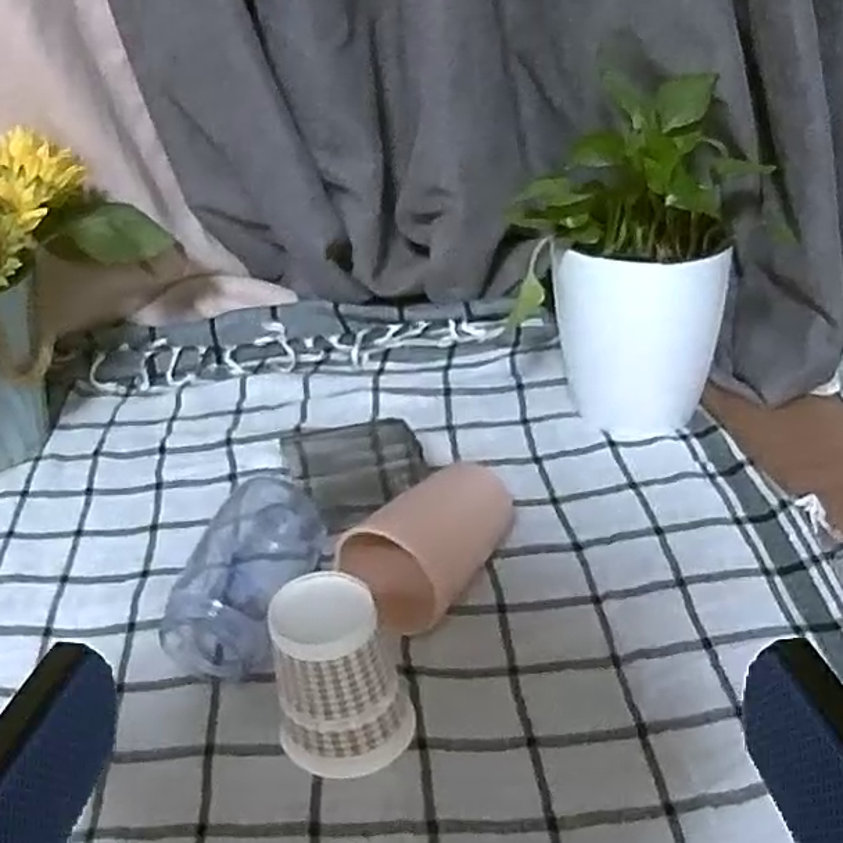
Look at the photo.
**Question:** If a horizontal line sweeps down the photo from its top edge, which would it touch first, the checked paper cup at (x=343, y=705) or the tan cup at (x=434, y=535)?
**Answer:** the tan cup

**Question:** Before grasping, the arm should get the white plant pot at (x=642, y=329) into the image centre. Should the camera yaw left or right?
**Answer:** right

